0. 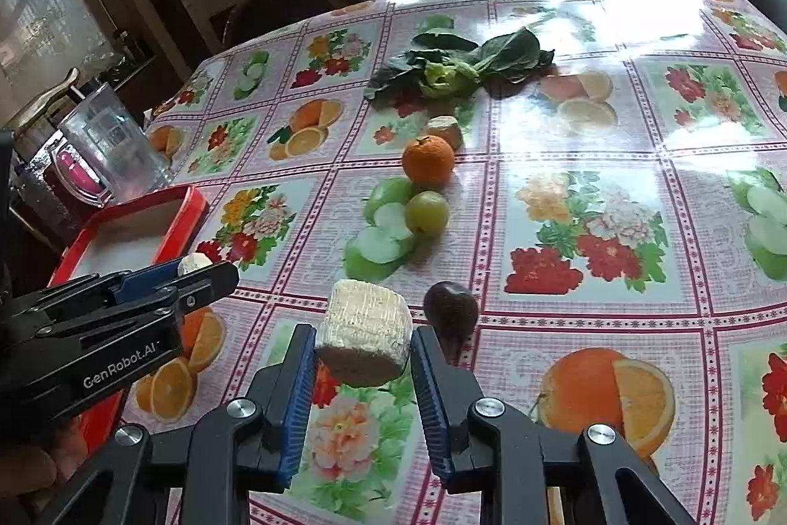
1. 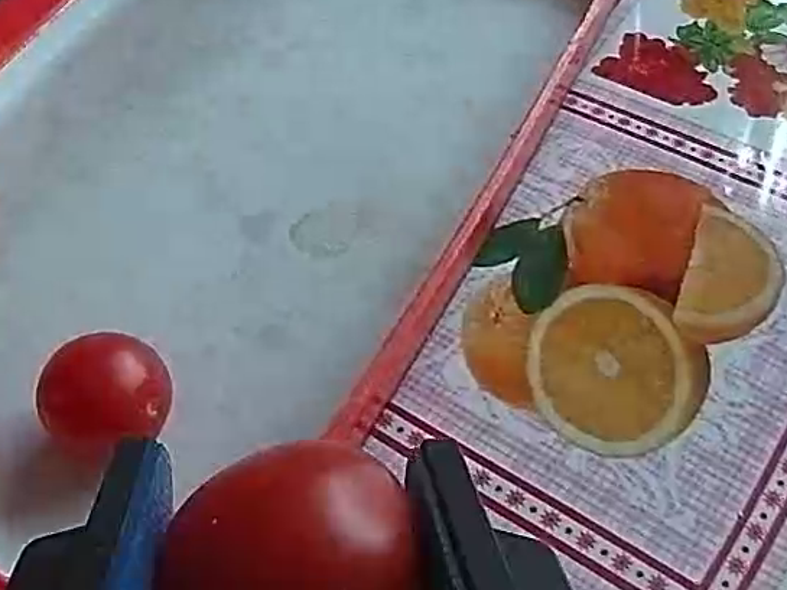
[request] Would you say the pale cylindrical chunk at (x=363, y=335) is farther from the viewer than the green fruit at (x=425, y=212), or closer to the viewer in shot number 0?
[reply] closer
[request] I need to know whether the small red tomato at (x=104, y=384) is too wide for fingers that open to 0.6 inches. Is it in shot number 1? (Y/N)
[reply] Y.
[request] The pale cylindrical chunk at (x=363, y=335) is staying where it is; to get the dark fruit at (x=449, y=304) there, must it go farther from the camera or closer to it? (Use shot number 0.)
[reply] closer
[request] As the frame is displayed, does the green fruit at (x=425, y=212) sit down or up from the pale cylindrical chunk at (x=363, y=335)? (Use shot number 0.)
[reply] up
